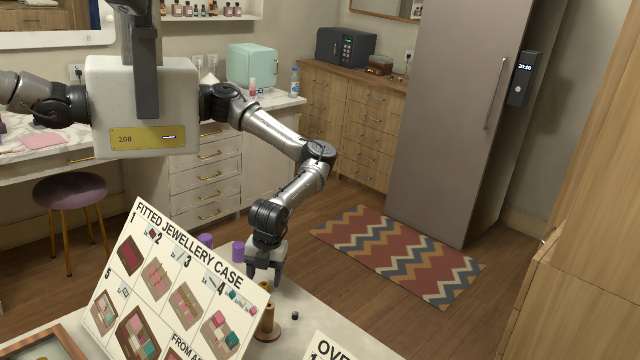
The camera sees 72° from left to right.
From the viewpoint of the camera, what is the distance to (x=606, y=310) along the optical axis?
43.17 inches

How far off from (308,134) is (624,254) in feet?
9.563

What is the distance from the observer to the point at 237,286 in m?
0.755

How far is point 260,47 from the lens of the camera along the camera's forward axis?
293.3 centimetres

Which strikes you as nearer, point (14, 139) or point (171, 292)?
point (171, 292)

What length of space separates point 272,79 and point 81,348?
2.339 m

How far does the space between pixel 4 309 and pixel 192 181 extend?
1.069 metres

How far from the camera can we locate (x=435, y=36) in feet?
8.666

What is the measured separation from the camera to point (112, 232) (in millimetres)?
2716

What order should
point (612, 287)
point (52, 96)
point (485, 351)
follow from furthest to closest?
point (485, 351) → point (52, 96) → point (612, 287)

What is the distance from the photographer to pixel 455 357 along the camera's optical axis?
2099 millimetres

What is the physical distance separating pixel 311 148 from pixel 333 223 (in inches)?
73.10

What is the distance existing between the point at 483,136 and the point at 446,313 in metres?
1.035

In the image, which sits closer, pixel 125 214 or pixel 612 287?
pixel 612 287

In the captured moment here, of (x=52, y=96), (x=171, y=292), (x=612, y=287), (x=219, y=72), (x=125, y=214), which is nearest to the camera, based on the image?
(x=171, y=292)

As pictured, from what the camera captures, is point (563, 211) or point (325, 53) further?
point (325, 53)

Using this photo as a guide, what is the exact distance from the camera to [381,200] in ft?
11.404

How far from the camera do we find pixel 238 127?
137.2 cm

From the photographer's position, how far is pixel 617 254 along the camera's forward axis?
1048 millimetres

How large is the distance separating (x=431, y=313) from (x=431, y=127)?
114.2 cm

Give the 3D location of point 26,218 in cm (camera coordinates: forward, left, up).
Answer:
(249.3, 164.6, -21.6)

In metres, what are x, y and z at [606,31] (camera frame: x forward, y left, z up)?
(2.610, -1.682, 0.872)

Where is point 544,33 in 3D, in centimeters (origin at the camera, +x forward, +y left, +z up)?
(257.7, -130.1, 84.9)
